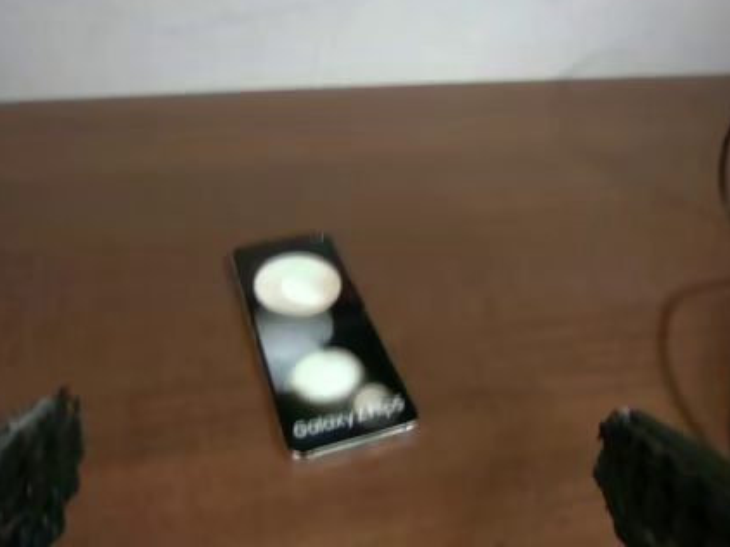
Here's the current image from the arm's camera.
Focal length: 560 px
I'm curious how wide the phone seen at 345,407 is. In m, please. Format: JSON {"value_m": 0.069}
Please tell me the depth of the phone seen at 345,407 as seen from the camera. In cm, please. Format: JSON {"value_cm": 29.7}
